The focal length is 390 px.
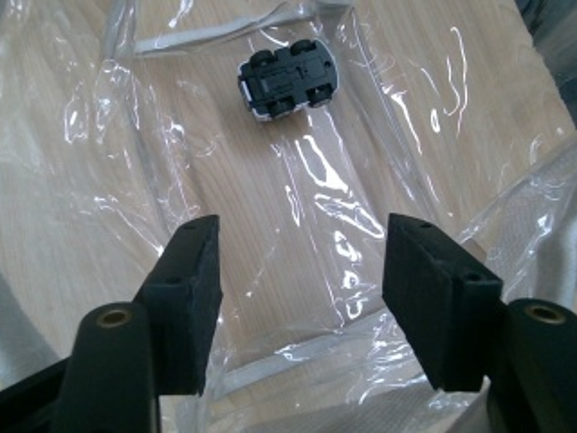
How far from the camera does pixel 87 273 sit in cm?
24.2

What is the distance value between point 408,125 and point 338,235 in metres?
0.11

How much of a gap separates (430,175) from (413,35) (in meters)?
0.12

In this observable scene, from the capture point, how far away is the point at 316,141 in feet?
0.96

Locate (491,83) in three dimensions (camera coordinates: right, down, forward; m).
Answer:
(0.172, -0.113, 0.340)

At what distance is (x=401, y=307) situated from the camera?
0.310 ft

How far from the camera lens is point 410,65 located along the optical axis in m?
0.32

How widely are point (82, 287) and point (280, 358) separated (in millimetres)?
133

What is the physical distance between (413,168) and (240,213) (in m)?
0.14

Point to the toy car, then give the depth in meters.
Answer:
[289, 78], 0.252 meters

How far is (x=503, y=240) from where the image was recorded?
1.024 ft

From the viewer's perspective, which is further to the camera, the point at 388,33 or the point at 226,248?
the point at 388,33

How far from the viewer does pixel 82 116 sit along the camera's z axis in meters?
0.26

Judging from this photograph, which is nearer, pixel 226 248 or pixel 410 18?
pixel 226 248

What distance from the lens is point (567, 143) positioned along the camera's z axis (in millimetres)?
341

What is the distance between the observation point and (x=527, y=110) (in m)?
0.34

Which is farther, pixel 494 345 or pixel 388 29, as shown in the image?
pixel 388 29

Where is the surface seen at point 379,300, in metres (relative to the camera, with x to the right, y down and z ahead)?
(0.064, 0.059, 0.279)
